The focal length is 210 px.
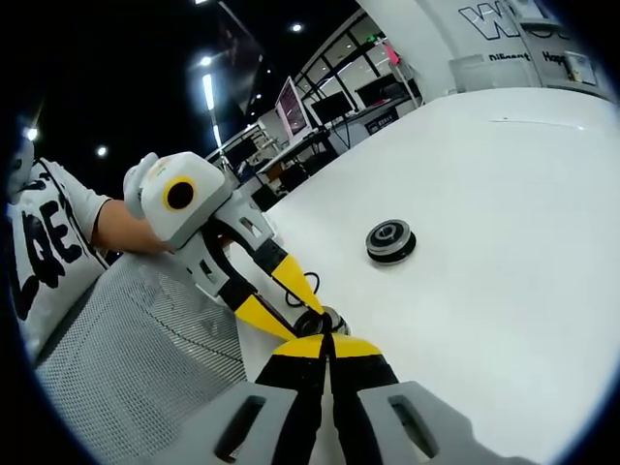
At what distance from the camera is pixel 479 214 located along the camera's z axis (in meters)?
0.143

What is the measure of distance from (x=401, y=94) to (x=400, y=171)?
2.387 m

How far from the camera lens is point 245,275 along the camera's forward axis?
1.055ft

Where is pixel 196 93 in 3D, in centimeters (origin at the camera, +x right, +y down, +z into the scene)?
(-205.0, -241.6, 230.9)

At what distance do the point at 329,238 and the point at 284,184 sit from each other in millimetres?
3372

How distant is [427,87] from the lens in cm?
165.8

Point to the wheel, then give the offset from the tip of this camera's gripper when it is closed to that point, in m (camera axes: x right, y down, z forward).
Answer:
[335,317], offset (0.008, -0.006, 0.012)

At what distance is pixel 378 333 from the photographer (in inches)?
4.87

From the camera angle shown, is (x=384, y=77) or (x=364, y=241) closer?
(x=364, y=241)

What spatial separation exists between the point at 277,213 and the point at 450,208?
400 millimetres

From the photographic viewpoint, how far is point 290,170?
3280mm

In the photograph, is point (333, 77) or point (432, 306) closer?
point (432, 306)

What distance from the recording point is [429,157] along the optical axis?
11.11 inches

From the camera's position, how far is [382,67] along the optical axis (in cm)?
238.7

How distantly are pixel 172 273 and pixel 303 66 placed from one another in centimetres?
481.6

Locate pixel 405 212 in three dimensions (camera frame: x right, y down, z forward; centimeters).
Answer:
(9.5, -2.8, 21.1)

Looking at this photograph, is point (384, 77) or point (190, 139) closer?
point (384, 77)

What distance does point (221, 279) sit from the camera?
146mm
